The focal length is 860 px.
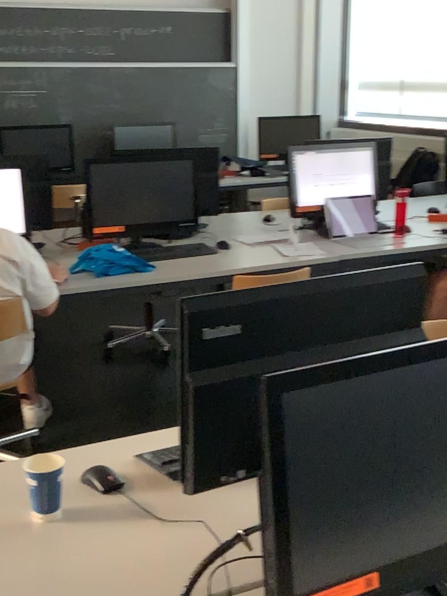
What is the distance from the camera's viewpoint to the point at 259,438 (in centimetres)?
119

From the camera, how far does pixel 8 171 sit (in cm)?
394

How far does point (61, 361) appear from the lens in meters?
4.79

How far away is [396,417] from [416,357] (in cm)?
10

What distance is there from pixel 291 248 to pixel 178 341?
282cm

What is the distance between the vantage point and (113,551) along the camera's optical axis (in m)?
1.59

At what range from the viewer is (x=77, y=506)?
5.73ft

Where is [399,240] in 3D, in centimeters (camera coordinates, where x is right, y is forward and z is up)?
(92, 448, 30)

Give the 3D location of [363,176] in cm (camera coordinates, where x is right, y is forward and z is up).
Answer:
(79, 486, 69)

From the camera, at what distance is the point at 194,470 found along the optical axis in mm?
1646

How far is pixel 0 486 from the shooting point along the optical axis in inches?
71.7

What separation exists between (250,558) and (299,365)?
1.54ft

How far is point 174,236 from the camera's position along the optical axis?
4400mm

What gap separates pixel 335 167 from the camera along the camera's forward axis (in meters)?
4.77

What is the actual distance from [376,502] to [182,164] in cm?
361

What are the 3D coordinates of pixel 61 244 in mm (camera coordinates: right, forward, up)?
(-861, 4575, 283)
